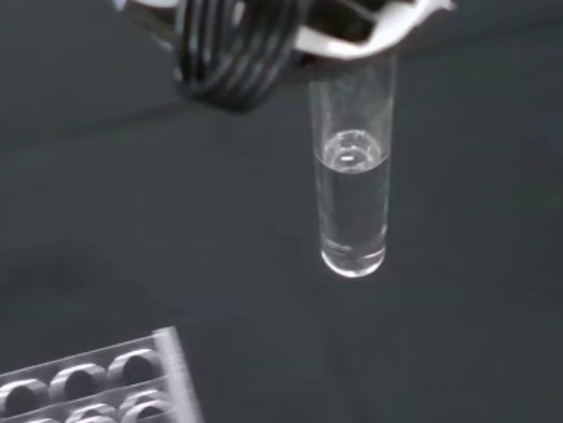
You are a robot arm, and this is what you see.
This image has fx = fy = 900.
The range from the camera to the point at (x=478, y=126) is 56.8 centimetres.
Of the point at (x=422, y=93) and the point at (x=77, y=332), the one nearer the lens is the point at (x=77, y=332).
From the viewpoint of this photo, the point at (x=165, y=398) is 43.4 centimetres away.
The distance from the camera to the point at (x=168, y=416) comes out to 42.9 centimetres.
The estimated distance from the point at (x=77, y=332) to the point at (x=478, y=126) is 27.7 centimetres.
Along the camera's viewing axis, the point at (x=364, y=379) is 44.9 centimetres out.
